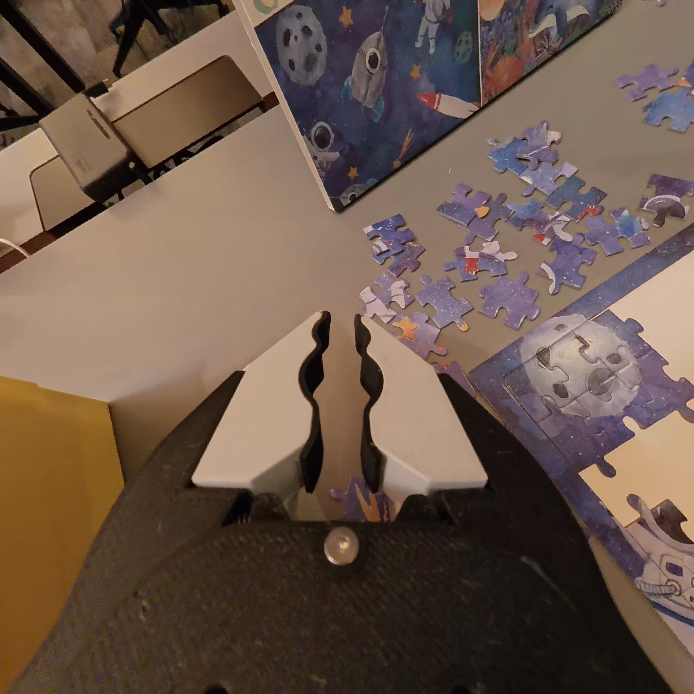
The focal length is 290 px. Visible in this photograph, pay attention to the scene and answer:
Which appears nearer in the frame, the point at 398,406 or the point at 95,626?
the point at 95,626

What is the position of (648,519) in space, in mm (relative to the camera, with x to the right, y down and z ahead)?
(156, 89, 151)

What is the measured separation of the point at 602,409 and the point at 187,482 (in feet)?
0.688

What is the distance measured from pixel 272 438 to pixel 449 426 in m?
0.046

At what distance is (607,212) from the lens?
0.200m

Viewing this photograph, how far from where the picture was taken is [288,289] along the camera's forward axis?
0.226 m

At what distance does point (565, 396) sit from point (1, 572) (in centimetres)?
28.3

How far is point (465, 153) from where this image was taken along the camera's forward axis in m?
0.234

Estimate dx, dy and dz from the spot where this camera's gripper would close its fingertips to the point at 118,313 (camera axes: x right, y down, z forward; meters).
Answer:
(-0.194, -0.014, 0.094)

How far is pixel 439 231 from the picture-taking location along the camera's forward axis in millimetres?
218

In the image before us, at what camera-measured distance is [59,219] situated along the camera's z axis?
29.1 cm

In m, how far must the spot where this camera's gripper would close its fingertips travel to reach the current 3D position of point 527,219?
0.161

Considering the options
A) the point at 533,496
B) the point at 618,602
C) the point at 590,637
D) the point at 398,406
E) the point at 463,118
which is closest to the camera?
the point at 590,637

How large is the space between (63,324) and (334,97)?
28.4cm

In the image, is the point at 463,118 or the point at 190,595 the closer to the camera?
the point at 190,595

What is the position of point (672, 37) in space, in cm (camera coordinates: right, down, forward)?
(25.8, -24.6, 23.1)

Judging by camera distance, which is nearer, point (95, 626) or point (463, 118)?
point (95, 626)

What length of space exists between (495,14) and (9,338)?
0.464 metres

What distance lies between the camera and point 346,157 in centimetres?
21.2

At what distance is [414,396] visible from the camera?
8.7 cm

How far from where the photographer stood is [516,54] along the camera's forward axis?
0.227 meters

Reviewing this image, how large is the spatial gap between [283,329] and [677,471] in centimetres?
24.4

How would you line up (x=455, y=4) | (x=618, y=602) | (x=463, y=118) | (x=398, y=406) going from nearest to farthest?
(x=398, y=406) → (x=618, y=602) → (x=455, y=4) → (x=463, y=118)

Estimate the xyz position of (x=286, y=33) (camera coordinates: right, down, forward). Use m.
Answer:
(-0.033, -0.171, 0.159)

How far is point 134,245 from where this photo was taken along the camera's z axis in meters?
0.266

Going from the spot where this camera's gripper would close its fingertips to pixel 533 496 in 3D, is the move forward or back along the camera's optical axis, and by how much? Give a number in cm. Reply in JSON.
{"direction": "back", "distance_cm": 9.1}

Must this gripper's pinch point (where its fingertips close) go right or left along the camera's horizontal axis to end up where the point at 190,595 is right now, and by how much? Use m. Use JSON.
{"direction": "left", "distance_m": 0.024}
